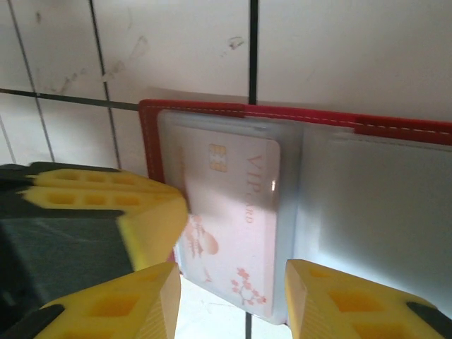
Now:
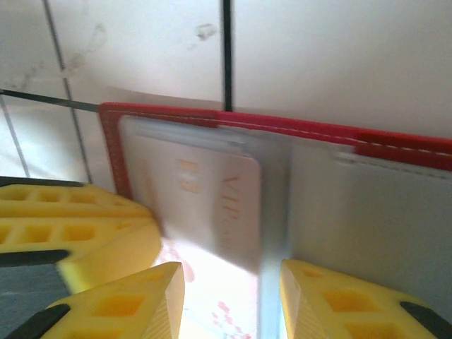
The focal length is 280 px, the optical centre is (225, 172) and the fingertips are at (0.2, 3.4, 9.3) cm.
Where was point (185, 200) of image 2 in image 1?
[214, 178]
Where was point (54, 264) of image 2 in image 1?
[114, 219]
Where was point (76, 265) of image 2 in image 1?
[129, 222]
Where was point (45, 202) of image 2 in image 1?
[94, 182]
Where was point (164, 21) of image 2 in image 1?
[201, 34]
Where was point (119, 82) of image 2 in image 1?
[158, 83]
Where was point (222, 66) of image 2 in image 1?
[248, 69]
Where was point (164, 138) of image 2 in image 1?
[199, 127]
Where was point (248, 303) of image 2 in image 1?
[266, 268]
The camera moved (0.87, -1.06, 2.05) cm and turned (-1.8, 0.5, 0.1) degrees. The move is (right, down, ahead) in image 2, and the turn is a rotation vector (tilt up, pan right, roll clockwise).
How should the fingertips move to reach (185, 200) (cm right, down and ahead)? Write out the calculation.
Same point in image 1: (214, 178)
Lens distortion: small
Corrected for the turn = (214, 178) rotated by (1.8, -0.5, -0.1) degrees = (212, 169)
Parallax in y = 169 - 200 = -31 px
Pixels from centre = 169 - 172 = -3 px
Depth = (focal length · move down - pixels from centre · move ahead) / parallax = (280 · (-1.06) - (-3) · 2.05) / (-31) = (-296.8 - (-6.15)) / (-31) = -290.65 / (-31) = 9.4 cm
Right of the camera = (x - centre x) · depth / focal length = (185 - 225) · 9.4 / 280 = -1.3 cm
Down from the camera = (y - centre y) · depth / focal length = (200 - 172) · 9.4 / 280 = 0.9 cm
From the fingertips = (right, down, depth) - fingertips = (-1.3, 0.9, 9.4) - (0.2, 3.4, 9.3) = (-1.5, -2.5, 0.1) cm
Is that point where the fingertips would close? no
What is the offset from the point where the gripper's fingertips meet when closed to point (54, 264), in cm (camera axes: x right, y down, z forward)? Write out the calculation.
Same point in image 1: (114, 219)
Lens distortion: small
Corrected for the turn = (114, 219) rotated by (1.8, -0.5, -0.1) degrees = (112, 210)
Parallax in x = 112 - 54 = 58 px
Pixels from centre = 112 - 225 = -113 px
Depth = (focal length · move right - pixels from centre · move ahead) / parallax = (280 · 0.87 - (-113) · 2.05) / 58 = (243.6 - (-231.65)) / 58 = 475.25 / 58 = 8.2 cm
Right of the camera = (x - centre x) · depth / focal length = (54 - 225) · 8.2 / 280 = -5.0 cm
Down from the camera = (y - centre y) · depth / focal length = (264 - 172) · 8.2 / 280 = 2.7 cm
From the fingertips = (right, down, depth) - fingertips = (-5.0, 2.7, 8.2) - (0.2, 3.4, 9.3) = (-5.2, -0.7, -1.1) cm
Is that point where the fingertips would close? no
